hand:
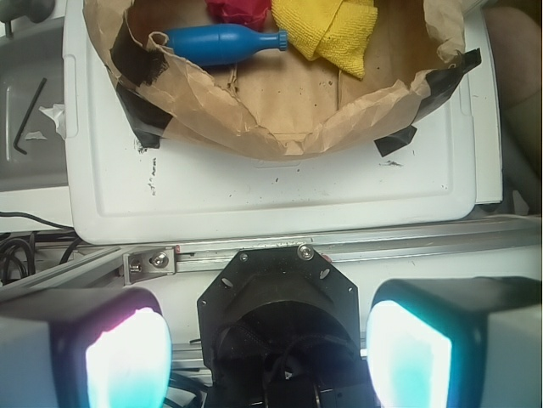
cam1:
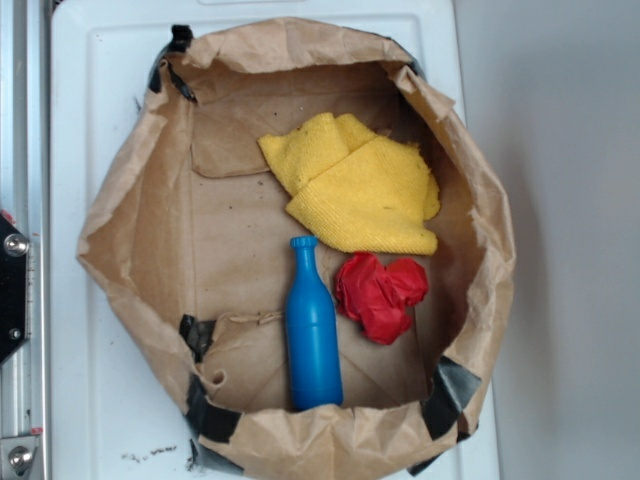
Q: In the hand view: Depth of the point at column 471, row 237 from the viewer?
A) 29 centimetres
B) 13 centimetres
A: A)
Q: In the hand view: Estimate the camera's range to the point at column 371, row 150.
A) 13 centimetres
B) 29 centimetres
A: B)
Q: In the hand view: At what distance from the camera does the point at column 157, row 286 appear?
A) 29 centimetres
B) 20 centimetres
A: A)
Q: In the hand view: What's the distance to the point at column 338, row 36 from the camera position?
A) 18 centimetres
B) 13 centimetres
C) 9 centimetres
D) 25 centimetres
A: D)
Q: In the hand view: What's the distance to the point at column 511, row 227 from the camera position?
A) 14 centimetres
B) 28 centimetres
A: B)
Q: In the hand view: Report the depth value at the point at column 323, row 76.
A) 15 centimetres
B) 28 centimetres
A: B)
